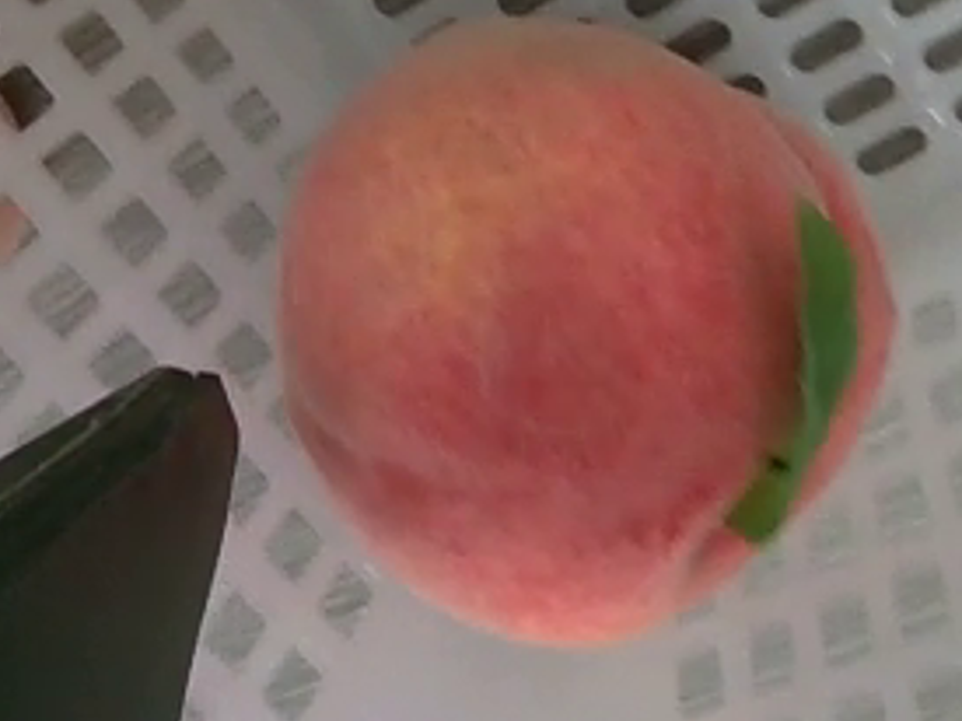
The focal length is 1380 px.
Question: Would the pink peach at pixel (575, 327) go between two walls 12 centimetres apart?
Answer: yep

Question: Could you estimate how far the pink peach at pixel (575, 327) is from the camera? I need it in centimeters. A rough figure will do.
Answer: 13

